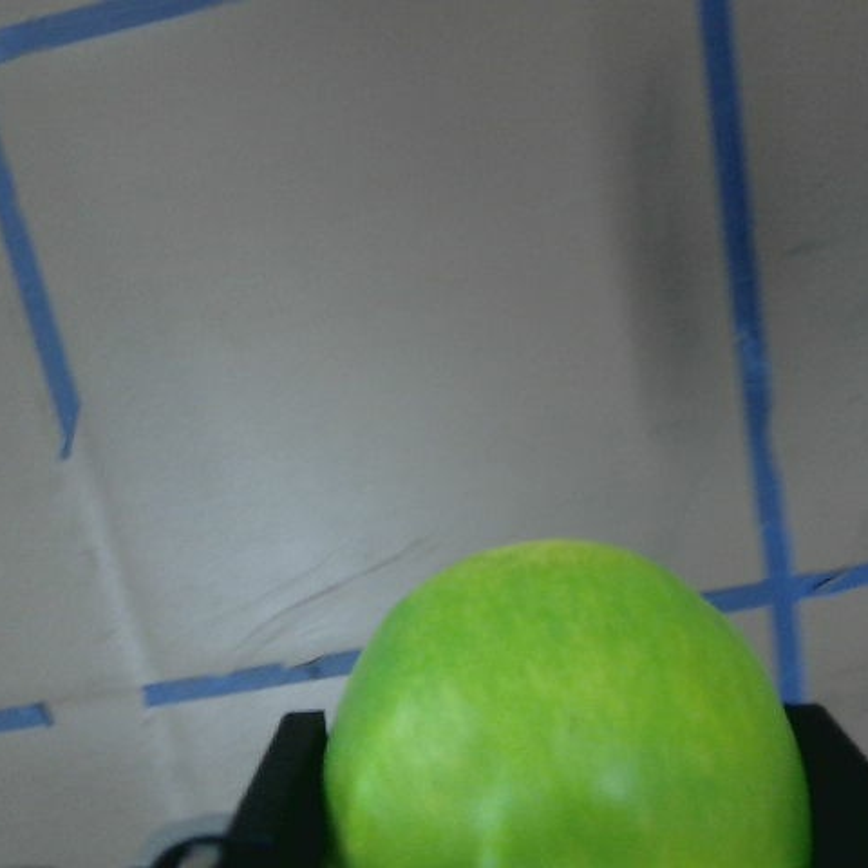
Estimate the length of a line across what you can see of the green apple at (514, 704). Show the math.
Actual span: about 7.0 cm
Edges: (340, 704), (780, 704)
Apparent span = 780 - 340 = 440 px
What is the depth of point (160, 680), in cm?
33.4
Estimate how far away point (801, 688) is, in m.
0.33
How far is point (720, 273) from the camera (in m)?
0.29
